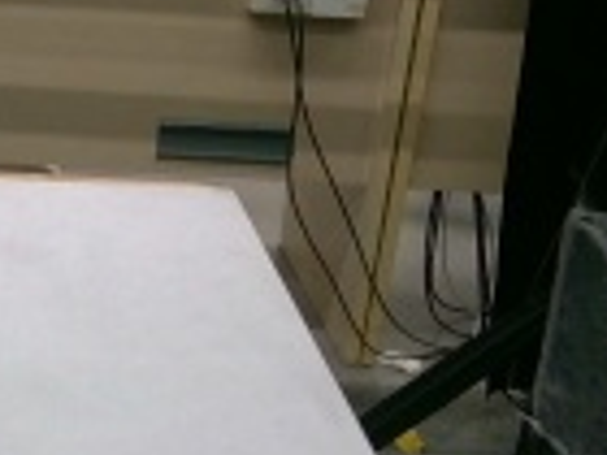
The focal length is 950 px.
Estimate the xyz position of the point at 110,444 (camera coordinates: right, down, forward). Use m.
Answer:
(-0.049, 0.055, 0.238)

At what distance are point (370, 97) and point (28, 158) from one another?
0.521 meters

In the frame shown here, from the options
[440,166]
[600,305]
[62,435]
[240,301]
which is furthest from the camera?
[440,166]

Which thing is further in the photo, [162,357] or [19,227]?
[19,227]

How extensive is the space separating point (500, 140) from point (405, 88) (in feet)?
0.563

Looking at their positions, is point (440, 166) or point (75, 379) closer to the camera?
point (75, 379)

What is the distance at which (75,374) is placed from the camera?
0.877 feet

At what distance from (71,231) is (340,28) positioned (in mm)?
1089

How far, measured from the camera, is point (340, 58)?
56.45 inches

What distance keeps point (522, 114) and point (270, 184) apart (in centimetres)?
40.8

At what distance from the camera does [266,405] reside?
0.884 feet

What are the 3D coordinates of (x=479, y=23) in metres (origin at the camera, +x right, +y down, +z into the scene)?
(0.242, -0.296, 1.453)

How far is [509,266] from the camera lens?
1285 mm

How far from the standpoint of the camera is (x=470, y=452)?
1387mm

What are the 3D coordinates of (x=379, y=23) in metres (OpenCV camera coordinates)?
(0.103, -0.296, 1.425)

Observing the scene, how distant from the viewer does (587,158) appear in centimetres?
123.5

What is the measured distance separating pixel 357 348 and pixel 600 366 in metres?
1.500

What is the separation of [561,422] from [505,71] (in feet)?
4.686

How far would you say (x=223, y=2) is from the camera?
4.500 ft

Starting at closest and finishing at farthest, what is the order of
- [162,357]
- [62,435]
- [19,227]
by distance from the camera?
[62,435] → [162,357] → [19,227]

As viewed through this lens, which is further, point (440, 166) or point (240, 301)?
point (440, 166)

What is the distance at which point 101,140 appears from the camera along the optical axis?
1.404m

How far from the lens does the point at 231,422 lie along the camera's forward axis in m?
0.258
